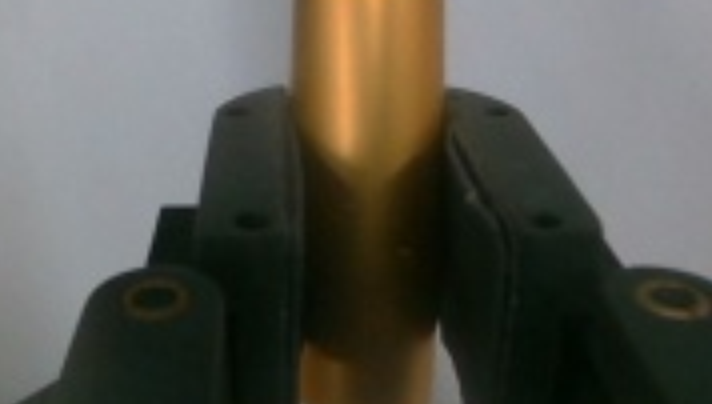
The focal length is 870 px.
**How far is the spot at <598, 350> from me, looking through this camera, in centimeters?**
7.0 cm

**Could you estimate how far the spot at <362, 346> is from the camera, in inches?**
3.4 in

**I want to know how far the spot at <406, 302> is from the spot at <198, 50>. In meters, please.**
0.123 m

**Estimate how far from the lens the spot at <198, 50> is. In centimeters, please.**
19.1 cm

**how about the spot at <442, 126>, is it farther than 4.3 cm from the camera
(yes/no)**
yes

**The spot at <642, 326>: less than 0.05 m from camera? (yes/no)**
no

